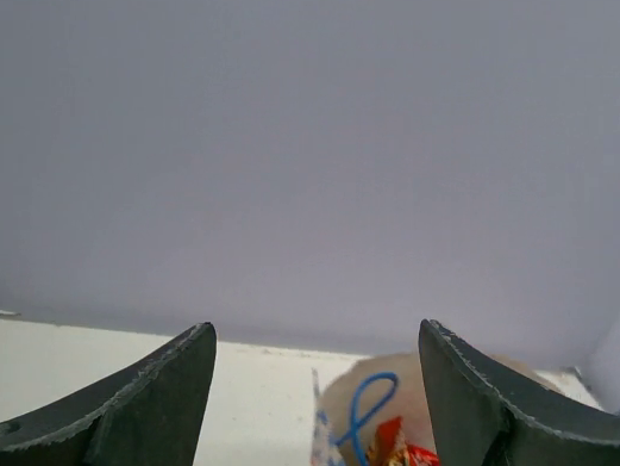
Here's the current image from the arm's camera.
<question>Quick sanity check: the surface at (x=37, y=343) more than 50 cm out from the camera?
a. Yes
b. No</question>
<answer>a. Yes</answer>
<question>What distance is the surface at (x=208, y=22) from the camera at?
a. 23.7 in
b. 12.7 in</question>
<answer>a. 23.7 in</answer>
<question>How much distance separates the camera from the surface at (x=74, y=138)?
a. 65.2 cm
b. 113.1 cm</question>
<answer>a. 65.2 cm</answer>
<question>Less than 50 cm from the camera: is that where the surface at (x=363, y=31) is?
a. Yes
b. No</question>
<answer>b. No</answer>
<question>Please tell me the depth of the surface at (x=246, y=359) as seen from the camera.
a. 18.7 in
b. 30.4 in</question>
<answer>b. 30.4 in</answer>
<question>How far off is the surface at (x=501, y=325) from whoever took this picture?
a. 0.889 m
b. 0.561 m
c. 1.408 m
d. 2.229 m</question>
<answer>a. 0.889 m</answer>
